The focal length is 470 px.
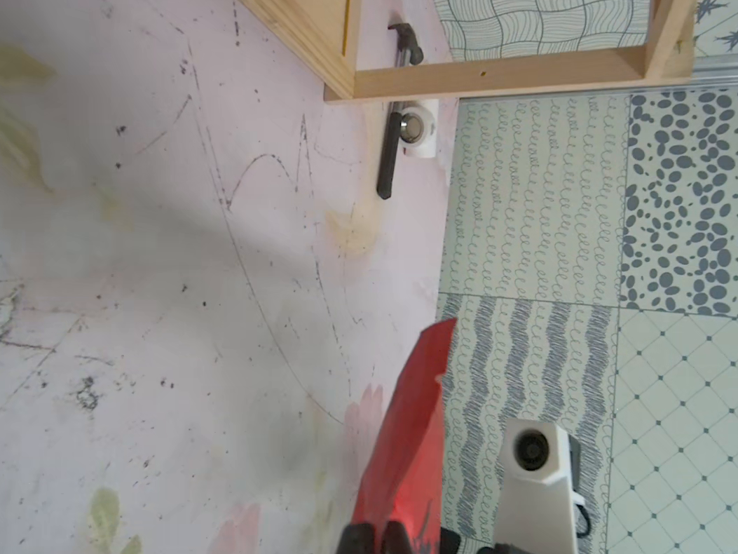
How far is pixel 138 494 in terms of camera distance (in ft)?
0.699

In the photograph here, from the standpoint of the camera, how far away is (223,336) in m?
0.262

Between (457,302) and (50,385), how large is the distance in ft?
2.225

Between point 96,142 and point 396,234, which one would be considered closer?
point 96,142

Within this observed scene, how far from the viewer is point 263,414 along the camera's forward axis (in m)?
0.303

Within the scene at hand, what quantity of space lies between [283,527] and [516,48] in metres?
0.697

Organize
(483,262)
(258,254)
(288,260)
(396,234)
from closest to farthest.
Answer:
(258,254)
(288,260)
(396,234)
(483,262)

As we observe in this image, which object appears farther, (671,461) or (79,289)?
(671,461)

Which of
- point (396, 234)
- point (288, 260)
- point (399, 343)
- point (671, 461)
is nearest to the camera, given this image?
point (288, 260)

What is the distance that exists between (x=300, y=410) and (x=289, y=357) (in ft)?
0.144

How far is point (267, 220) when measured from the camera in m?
0.293

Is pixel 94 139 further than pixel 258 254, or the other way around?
pixel 258 254

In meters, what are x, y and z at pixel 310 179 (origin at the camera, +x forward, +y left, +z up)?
(0.338, 0.042, 0.065)

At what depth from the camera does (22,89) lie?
15.8 centimetres

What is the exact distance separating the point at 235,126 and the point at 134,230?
86mm

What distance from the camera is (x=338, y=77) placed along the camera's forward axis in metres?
0.316

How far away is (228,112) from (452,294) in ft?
1.969

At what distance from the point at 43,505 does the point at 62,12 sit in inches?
6.55

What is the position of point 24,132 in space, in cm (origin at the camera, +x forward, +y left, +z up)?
(15.9, 11.5, 4.5)

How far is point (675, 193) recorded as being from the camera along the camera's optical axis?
27.55 inches

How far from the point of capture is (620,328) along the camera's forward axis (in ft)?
2.287

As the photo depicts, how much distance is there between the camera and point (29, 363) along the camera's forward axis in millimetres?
165

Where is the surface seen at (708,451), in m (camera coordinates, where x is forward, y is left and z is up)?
(0.632, -0.459, -0.221)
